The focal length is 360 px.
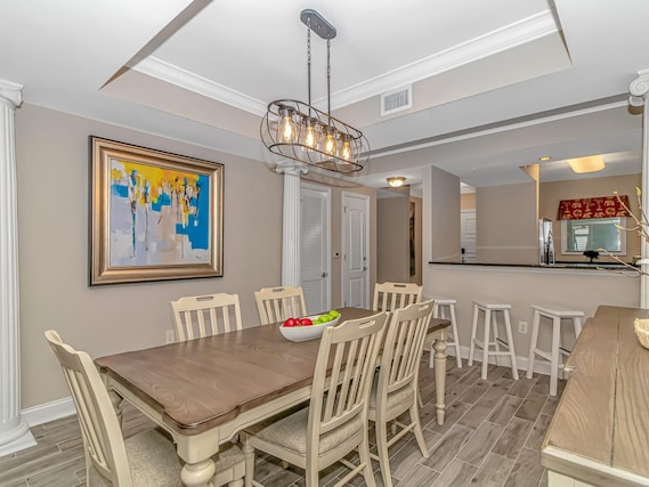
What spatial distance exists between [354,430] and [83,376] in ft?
3.76

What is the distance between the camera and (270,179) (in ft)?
14.0

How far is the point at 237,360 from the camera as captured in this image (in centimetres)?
179

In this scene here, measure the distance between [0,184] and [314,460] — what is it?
8.33 feet

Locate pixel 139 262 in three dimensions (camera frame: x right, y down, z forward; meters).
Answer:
(-1.59, 0.17, 3.14)

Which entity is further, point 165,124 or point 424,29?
point 165,124

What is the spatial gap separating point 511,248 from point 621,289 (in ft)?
9.35

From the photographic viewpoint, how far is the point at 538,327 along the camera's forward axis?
3.45 m

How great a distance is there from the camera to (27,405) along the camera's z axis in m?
2.64

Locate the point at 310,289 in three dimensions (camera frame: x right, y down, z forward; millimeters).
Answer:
(-186, 635, 4998)

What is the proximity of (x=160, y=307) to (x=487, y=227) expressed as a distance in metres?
5.17

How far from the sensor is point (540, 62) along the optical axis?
2.15 meters

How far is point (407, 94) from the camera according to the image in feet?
8.87

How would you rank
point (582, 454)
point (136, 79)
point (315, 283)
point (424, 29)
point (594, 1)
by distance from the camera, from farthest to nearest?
point (315, 283) → point (136, 79) → point (424, 29) → point (594, 1) → point (582, 454)

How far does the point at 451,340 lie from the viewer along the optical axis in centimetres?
404

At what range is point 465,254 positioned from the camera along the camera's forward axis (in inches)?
286

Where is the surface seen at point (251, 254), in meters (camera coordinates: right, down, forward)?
(-0.82, 0.13, 4.07)

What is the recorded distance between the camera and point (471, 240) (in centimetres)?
731

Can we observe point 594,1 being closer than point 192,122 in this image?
Yes

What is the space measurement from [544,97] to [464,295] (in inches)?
88.1

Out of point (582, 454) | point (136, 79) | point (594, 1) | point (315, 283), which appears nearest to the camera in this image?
point (582, 454)

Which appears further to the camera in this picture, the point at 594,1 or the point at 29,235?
the point at 29,235

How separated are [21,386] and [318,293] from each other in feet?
10.8
